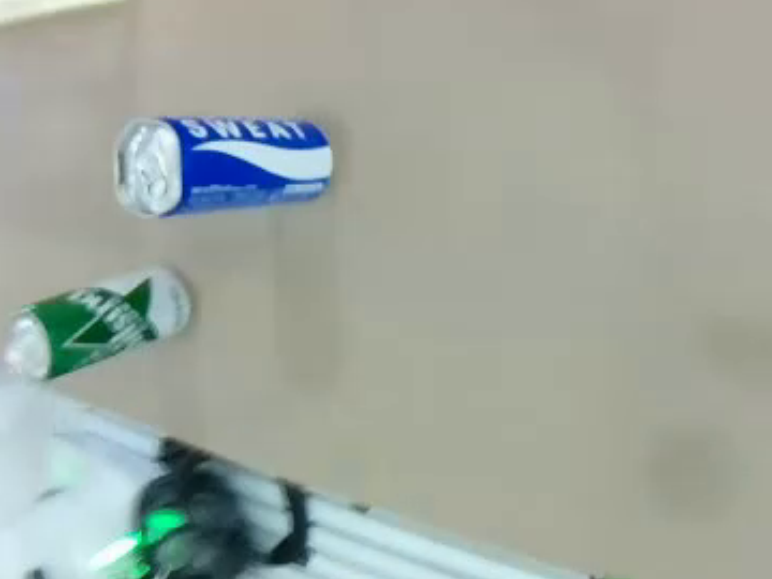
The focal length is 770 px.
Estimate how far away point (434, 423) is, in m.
0.47
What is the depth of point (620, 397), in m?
0.41
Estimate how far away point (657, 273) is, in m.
0.38
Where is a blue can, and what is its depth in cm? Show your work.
Location: (224, 164)
Edges: (224, 116), (224, 209)
Size in pixels = 209 - 116 = 93 px
Physical size ≈ 5.0 cm
Depth = focal length · physical size / size in pixels = 770 · 5.0 / 93 = 41.4 cm
